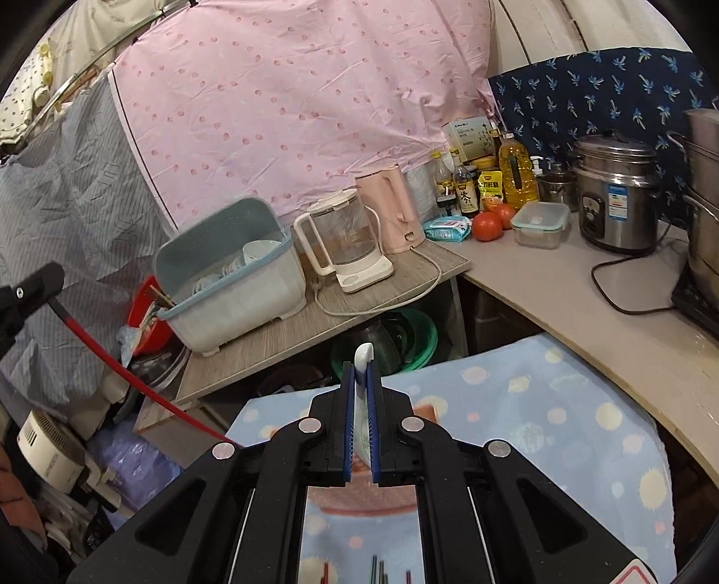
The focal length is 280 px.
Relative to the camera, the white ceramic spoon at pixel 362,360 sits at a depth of 12.8 centimetres.
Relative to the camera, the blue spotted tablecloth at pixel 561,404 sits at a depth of 31.0 centimetres.
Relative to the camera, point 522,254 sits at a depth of 60.6 centimetres.
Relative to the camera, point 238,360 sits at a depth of 61.8 centimetres.
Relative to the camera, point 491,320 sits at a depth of 80.6 centimetres.
